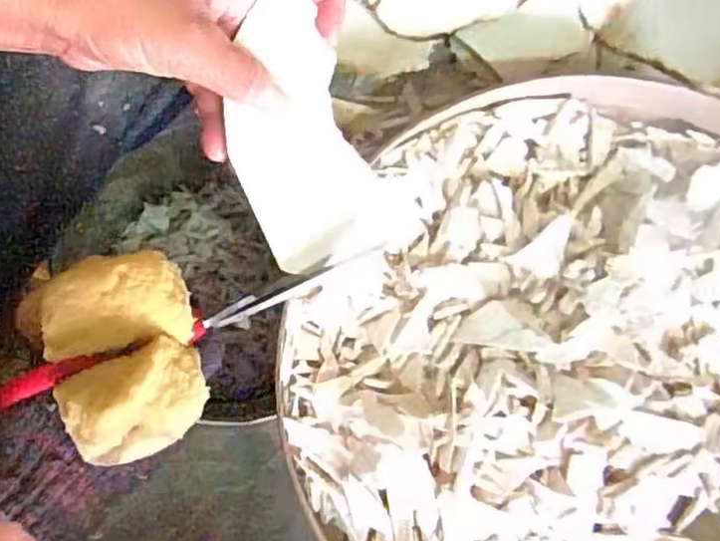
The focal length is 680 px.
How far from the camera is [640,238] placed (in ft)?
1.248

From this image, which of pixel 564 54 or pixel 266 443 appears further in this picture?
pixel 266 443

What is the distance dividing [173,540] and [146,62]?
26.70 inches

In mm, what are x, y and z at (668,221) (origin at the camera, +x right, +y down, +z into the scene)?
(151, -25, 389)

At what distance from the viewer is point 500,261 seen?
37.9 centimetres

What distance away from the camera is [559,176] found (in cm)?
39.2

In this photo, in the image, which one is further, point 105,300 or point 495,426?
point 495,426

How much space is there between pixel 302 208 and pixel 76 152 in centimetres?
19.3

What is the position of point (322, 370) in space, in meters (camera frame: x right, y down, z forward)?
(-0.023, 0.053, 0.363)

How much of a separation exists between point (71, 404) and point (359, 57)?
0.246 meters

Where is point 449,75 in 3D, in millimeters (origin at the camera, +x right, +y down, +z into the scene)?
(46, -111, 409)

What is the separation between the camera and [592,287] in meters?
0.370

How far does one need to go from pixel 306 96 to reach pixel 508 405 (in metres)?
0.184

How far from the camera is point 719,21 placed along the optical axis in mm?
375

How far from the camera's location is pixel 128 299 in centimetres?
25.1

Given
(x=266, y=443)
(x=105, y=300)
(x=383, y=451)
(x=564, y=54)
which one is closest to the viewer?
(x=105, y=300)

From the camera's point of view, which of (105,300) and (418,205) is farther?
(418,205)

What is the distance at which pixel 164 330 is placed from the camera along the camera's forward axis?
0.855 feet

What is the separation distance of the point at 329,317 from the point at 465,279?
74 mm

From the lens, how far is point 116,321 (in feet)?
0.830

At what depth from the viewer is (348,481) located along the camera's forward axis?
355 millimetres

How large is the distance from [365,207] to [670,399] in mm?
182

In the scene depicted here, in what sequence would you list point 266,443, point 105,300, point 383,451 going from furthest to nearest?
1. point 266,443
2. point 383,451
3. point 105,300
